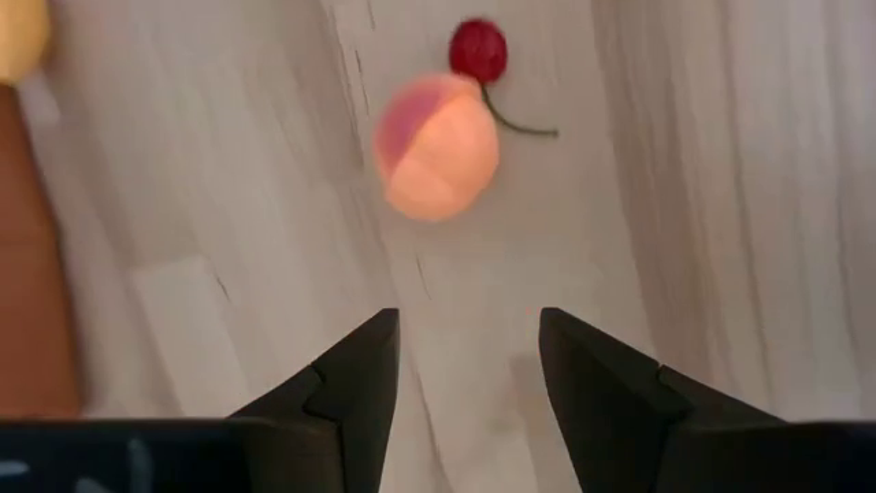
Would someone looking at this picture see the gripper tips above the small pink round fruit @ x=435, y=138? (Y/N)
N.
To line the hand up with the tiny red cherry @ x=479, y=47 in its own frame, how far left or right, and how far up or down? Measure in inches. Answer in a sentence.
It's 0.3 inches to the right and 2.7 inches up in the gripper's frame.
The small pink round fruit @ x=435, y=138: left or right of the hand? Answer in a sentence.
In this image, the small pink round fruit @ x=435, y=138 sits on the gripper's left.
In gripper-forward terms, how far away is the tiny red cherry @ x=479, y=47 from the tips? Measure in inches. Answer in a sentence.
The gripper's remaining advance to be level with the tiny red cherry @ x=479, y=47 is 3.8 inches.
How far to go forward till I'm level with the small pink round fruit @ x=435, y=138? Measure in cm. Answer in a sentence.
The remaining forward travel before the fingers are even with the small pink round fruit @ x=435, y=138 is 6.8 centimeters.
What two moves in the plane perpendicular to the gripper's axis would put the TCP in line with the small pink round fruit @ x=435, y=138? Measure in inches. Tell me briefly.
Shift 0.4 inches to the left and 1.5 inches up.
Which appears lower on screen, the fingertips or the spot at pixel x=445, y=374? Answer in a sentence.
In the picture, the spot at pixel x=445, y=374 appears lower than the fingertips.
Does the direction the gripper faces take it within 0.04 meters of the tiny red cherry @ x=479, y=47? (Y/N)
N
